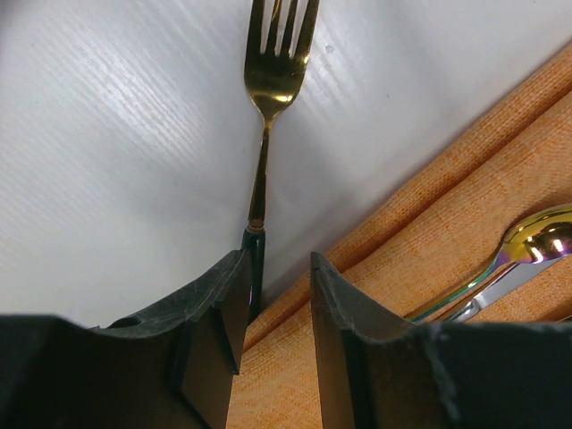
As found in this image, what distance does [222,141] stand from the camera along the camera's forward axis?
15.0 cm

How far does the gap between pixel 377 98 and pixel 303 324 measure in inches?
4.21

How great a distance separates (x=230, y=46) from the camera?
0.13m

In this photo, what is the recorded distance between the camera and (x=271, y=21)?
129mm

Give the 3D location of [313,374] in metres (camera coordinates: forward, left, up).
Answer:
(0.204, -0.014, -0.092)

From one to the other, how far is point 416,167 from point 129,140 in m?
0.13

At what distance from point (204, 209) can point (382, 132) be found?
0.09 m

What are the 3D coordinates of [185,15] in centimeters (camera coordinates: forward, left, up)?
(12.8, 3.8, 7.5)

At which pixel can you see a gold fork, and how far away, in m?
[268,98], 0.141 m

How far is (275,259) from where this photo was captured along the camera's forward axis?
180mm

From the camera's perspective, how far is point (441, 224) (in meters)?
0.15

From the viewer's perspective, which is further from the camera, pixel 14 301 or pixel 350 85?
pixel 14 301

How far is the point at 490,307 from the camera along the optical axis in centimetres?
20.2

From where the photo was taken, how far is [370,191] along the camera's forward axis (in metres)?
0.17

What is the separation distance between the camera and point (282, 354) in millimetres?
173

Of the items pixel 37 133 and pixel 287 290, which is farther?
pixel 287 290

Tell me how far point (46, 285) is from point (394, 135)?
0.18 metres
